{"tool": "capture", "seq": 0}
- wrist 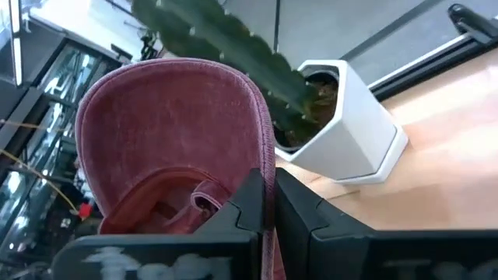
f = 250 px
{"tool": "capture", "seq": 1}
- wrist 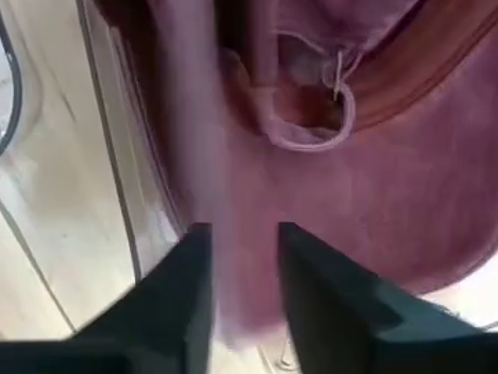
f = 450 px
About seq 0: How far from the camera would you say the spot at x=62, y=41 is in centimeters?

409

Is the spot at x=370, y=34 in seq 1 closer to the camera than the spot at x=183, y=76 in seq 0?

no

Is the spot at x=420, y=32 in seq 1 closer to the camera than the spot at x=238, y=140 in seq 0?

no

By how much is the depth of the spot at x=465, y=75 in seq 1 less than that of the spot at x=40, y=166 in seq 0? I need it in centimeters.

359

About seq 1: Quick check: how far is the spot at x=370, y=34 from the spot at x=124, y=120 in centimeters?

13

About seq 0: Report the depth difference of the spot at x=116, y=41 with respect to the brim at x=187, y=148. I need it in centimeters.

404

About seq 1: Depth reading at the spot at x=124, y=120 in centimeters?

24

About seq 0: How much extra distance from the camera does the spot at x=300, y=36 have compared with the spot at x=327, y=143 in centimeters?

208

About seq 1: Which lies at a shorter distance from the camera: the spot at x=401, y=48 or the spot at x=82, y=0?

spot at x=401, y=48

